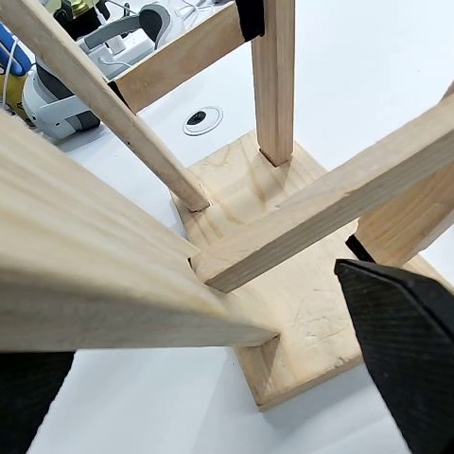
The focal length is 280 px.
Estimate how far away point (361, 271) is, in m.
0.078
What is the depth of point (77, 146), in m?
0.474
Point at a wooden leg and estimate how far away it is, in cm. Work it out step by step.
Position in the image: (271, 49)
Opposite edges: (254, 83), (293, 83)
Size in the image = 293 - 254 = 39 px
Physical size ≈ 3.1 cm
Distance = focal length × physical size / size in the image = 280 × 3.1 / 39 = 22.3 cm
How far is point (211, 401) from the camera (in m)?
0.196
